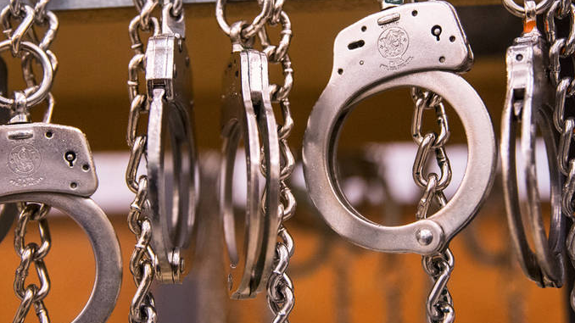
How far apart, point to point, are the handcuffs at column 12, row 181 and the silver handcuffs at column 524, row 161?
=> I get 7.3 inches.
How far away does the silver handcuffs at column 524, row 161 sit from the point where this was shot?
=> I'd say 15.5 inches.
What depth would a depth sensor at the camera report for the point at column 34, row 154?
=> Roughly 16.6 inches from the viewpoint.
